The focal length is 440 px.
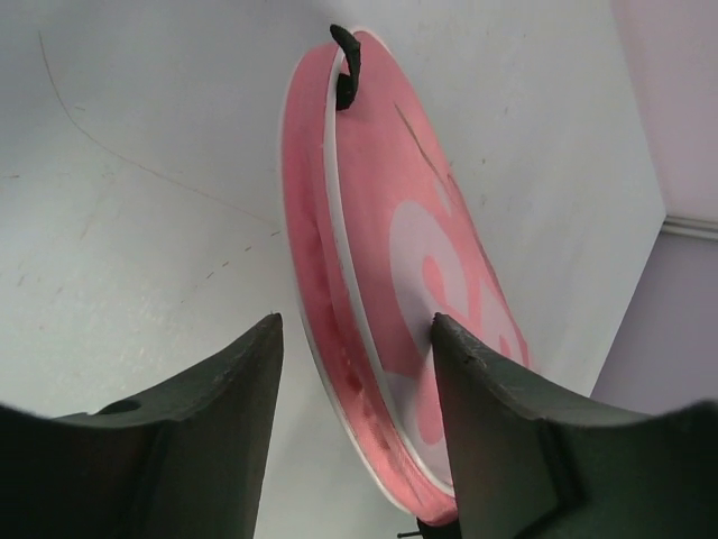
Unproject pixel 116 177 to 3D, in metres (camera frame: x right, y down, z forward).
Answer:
(-0.112, -0.042, 0.201)

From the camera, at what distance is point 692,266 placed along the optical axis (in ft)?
2.66

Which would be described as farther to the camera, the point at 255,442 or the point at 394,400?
the point at 394,400

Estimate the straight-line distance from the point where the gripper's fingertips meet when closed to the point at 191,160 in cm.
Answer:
13.1

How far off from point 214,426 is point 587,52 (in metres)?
0.53

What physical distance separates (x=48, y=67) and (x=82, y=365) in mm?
134

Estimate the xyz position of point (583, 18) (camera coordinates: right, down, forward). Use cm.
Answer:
(22.5, -25.1, 43.5)

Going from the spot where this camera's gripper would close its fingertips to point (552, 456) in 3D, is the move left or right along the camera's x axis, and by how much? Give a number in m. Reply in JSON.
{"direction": "right", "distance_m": 0.027}

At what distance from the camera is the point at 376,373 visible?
0.13m

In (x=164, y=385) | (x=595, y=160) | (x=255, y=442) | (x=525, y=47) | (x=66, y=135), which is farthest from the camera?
(x=595, y=160)

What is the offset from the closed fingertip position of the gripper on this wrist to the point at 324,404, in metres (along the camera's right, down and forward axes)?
(-0.025, 0.084, 0.180)

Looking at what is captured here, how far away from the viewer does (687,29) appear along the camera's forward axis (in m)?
0.47

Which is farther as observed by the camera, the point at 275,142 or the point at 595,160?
the point at 595,160

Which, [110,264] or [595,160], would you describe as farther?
[595,160]

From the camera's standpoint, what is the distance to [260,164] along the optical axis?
0.806ft

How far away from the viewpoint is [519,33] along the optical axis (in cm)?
37.1

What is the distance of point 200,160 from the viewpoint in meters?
0.22

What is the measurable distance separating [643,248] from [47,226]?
0.85 metres

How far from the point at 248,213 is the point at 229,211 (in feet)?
0.04

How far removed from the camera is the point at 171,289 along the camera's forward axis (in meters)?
0.23

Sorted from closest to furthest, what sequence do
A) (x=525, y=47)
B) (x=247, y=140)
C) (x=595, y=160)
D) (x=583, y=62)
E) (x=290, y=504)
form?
(x=247, y=140), (x=290, y=504), (x=525, y=47), (x=583, y=62), (x=595, y=160)

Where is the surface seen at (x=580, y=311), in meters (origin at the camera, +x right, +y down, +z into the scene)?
(0.318, 0.060, 0.628)

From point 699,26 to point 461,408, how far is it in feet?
1.85

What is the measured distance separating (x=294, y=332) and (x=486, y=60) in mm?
262

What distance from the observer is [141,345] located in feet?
0.75

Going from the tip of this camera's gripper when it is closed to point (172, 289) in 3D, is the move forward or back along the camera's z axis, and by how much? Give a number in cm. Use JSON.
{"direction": "forward", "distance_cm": 8.2}

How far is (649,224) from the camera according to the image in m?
0.74
